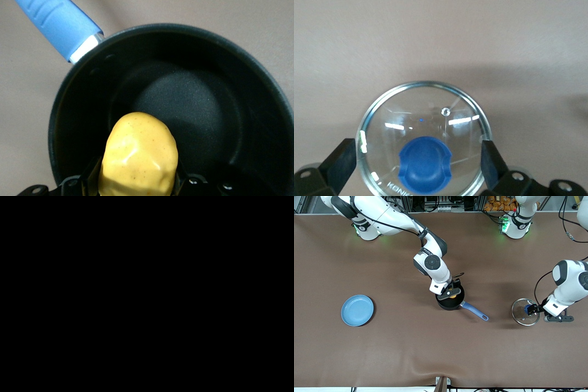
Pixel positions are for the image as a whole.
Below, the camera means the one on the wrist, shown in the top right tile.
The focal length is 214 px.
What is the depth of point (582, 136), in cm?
28.8
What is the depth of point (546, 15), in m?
0.28
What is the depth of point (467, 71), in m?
0.28
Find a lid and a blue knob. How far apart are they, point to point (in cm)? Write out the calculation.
Lid: at (422, 141), depth: about 22.3 cm
Blue knob: at (424, 165), depth: about 22.1 cm
Offset in the image plane: about 2.4 cm
Depth offset = 22.3 - 22.1 = 0.2 cm
Straight-line distance = sqrt(offset in the image plane^2 + depth offset^2) = sqrt(2.4^2 + 0.2^2) = 2.4 cm
